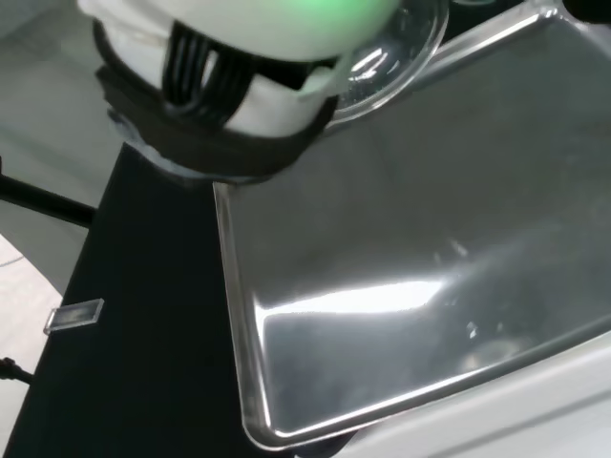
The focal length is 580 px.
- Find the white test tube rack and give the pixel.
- Not in view
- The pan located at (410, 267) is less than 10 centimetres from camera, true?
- No
